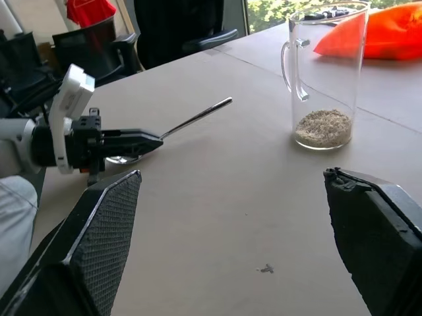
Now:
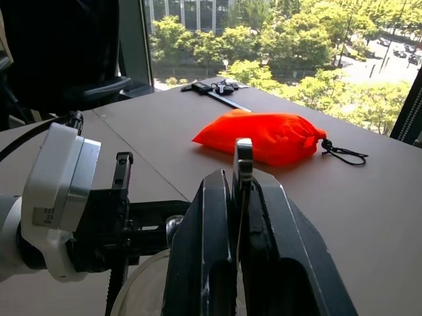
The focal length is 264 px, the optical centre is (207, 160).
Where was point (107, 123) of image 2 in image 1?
[227, 54]
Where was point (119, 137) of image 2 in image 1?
[241, 60]
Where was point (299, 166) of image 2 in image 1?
out of view
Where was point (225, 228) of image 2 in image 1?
on the gripper
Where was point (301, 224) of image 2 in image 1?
on the gripper
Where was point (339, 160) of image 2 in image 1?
out of view
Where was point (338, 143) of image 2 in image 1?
out of view
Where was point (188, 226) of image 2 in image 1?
on the gripper
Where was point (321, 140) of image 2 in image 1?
out of view
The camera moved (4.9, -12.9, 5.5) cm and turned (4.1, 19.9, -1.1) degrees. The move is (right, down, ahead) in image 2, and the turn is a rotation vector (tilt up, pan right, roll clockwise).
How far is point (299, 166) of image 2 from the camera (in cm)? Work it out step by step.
In image 1: out of view, so can't triangulate
Depth by eye: about 41.3 cm
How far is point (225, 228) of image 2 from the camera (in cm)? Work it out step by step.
In image 1: it moves with the camera, so can't triangulate
Depth by eye: about 6.4 cm
